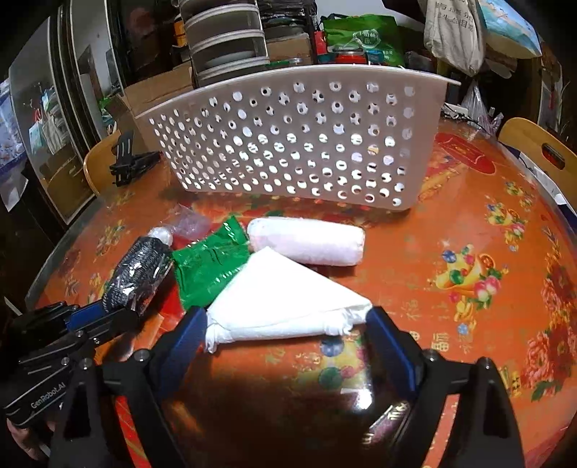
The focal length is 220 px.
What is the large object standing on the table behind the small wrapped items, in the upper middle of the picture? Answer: It is a pale plastic basket with many small holes in its side.
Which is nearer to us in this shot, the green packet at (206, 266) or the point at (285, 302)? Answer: The point at (285, 302)
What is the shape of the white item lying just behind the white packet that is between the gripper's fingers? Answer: It is roughly cylindrical, with rounded ends.
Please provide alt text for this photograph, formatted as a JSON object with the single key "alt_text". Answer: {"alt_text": "A black gripper reaches towards small wrapped items on a glossy, floral-patterned orange tabletop, with a perforated basket behind them."}
